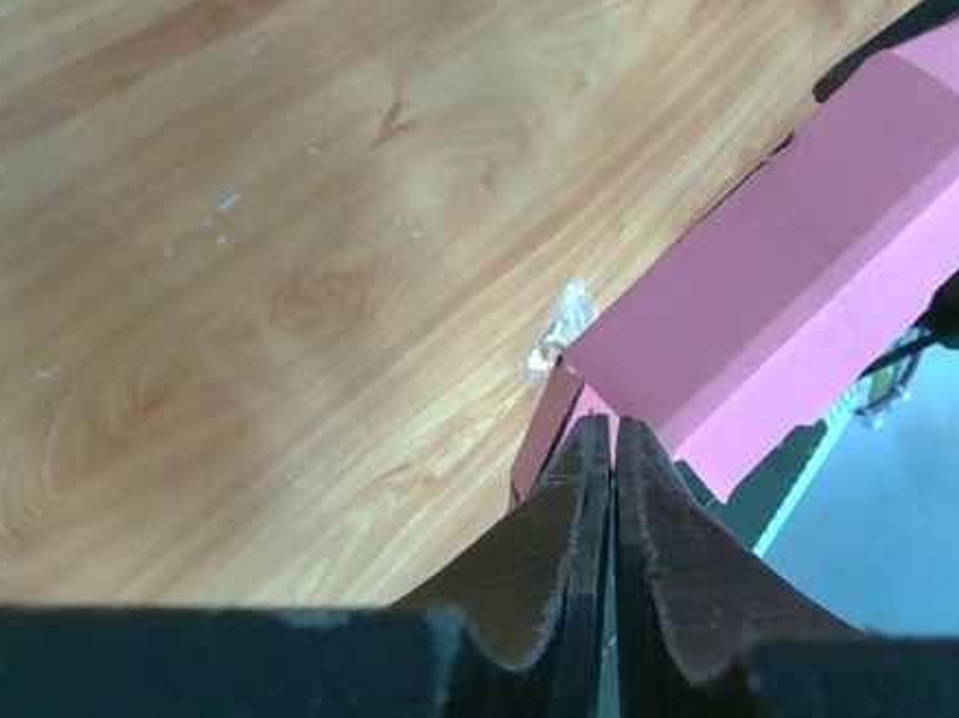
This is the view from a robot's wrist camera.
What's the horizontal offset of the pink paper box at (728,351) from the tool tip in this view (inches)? 0.7 inches to the right
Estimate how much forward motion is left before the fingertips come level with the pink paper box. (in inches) 0.5 inches
